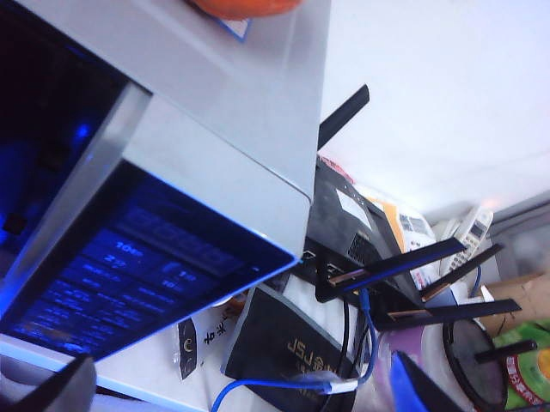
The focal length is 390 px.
Suppose the planner flips the frame vertically. Which side, right or left, holds the black router at (361, 249)?
a: left b: right
Answer:
b
If this image were split down the middle into two tiles, which tile would hold the black router at (361, 249), left or right?
a: left b: right
Answer:
b
